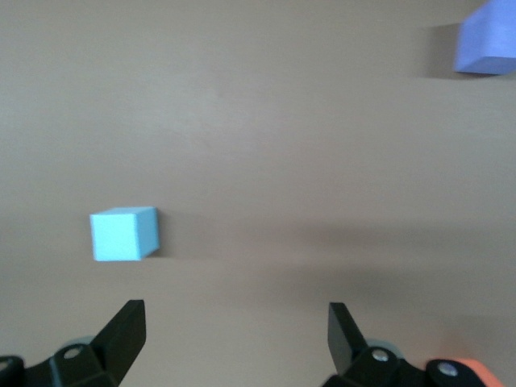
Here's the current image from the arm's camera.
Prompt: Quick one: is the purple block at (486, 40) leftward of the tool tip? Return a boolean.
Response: false

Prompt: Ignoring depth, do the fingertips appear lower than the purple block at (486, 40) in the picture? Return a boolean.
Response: True.

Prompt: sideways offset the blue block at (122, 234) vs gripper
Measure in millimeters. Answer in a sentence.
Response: To line the gripper up with the blue block at (122, 234), it needs to move 160 mm left.

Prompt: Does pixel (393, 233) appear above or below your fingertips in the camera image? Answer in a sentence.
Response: In the camera image, pixel (393, 233) is above the fingertips.

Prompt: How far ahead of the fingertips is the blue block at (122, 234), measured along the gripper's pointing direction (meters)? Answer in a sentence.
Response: Measured along the approach axis, the fingertips are short of the blue block at (122, 234) by 0.230 m.

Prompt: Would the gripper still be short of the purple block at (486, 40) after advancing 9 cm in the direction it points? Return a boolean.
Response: true

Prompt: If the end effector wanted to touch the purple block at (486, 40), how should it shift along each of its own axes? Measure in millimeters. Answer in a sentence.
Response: In the tool frame, the offset from the fingertips to the purple block at (486, 40) is 260 mm right, 206 mm up and 197 mm forward.

